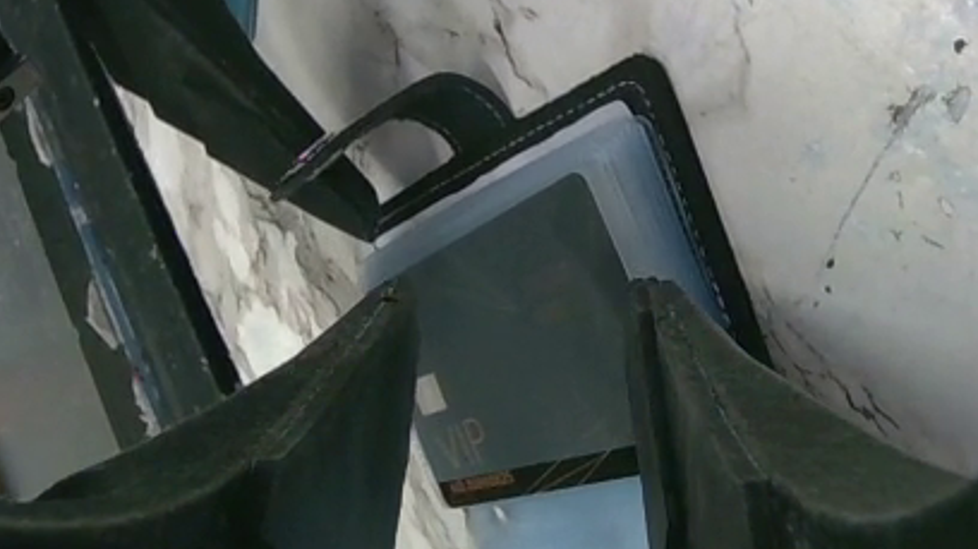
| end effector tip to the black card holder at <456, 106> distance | 67 mm |
